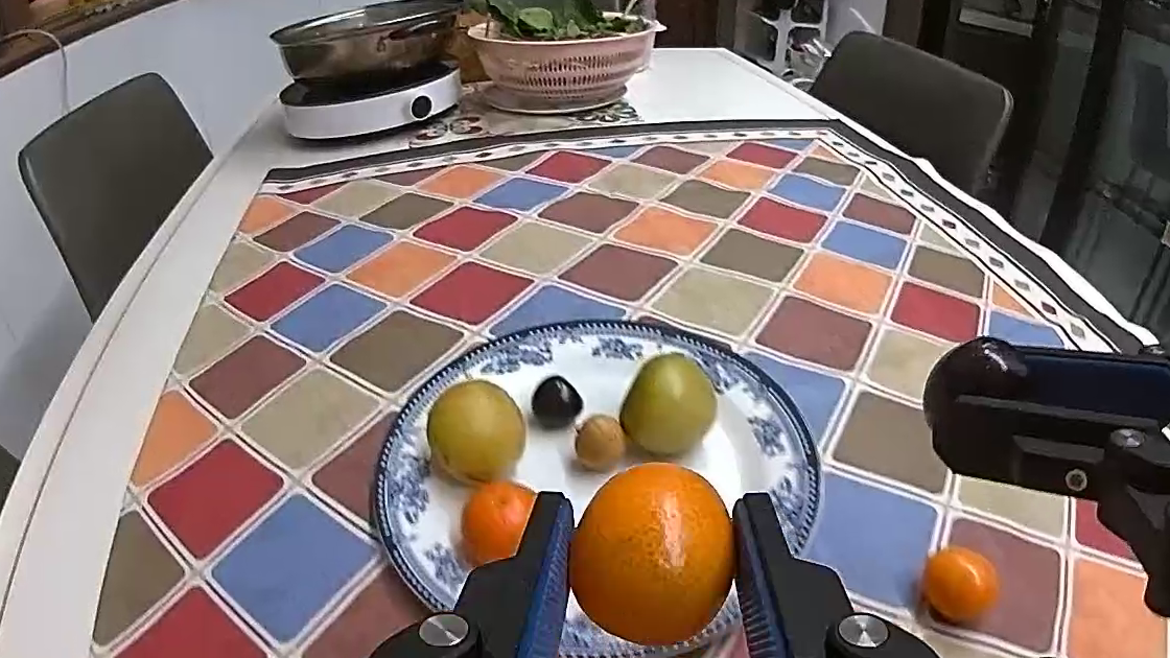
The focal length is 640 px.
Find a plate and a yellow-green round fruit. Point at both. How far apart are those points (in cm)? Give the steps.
Plate: at (761, 447), depth ≈ 32.3 cm
Yellow-green round fruit: at (476, 428), depth ≈ 28.3 cm
Gap in the image plane ≈ 13.6 cm
Depth gap = 32.3 - 28.3 = 4.0 cm
Total distance = √(gap in the image plane² + depth gap²) = √(13.6² + 4.0²) = 14.2 cm
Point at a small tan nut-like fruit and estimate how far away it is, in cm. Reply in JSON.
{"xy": [598, 447], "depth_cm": 30.3}
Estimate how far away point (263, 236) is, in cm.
51.2
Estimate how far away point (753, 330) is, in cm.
41.8
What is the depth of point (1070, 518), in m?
0.293
